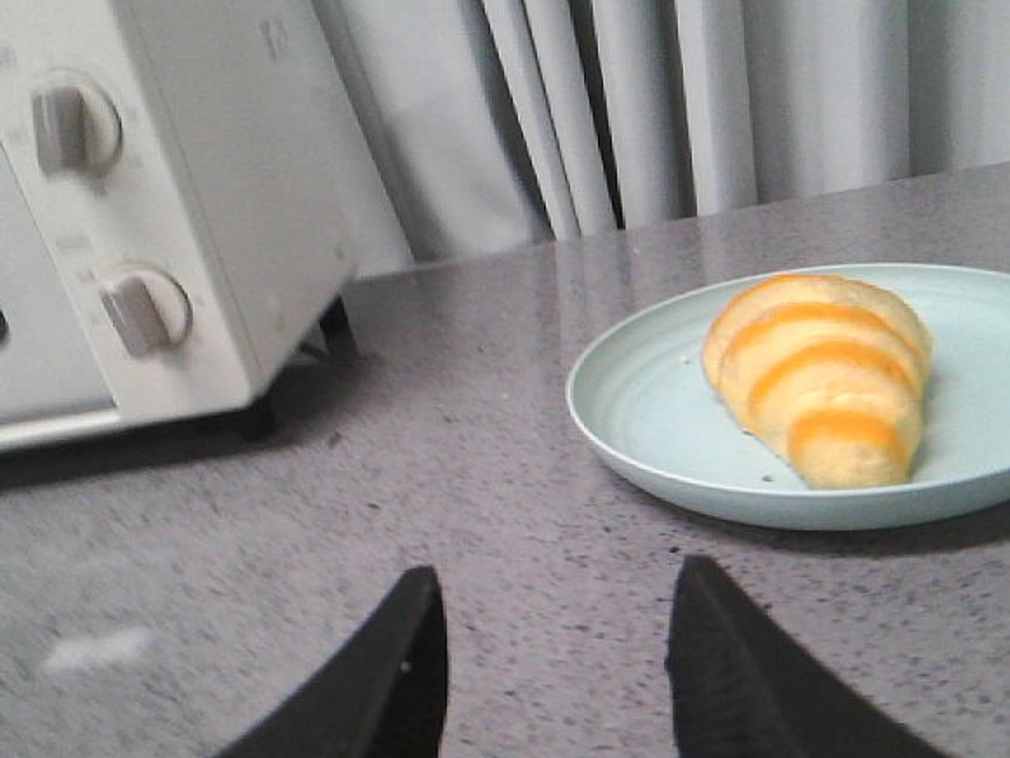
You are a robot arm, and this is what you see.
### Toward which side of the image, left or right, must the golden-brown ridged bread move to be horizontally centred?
left

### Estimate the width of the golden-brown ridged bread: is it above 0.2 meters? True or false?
false

